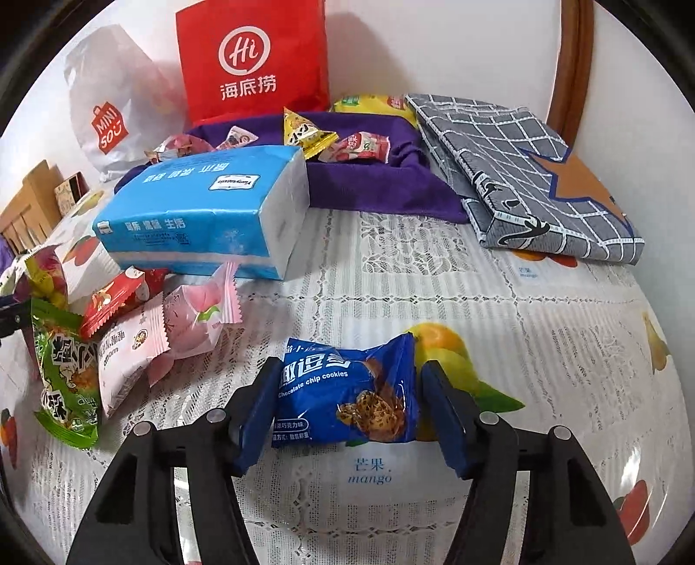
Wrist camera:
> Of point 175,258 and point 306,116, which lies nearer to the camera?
Point 175,258.
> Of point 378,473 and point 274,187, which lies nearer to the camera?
Point 378,473.
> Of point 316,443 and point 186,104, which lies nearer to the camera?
Point 316,443.
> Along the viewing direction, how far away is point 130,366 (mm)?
86 mm.
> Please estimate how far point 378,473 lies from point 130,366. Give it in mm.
117 mm.
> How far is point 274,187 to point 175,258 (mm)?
83 mm.
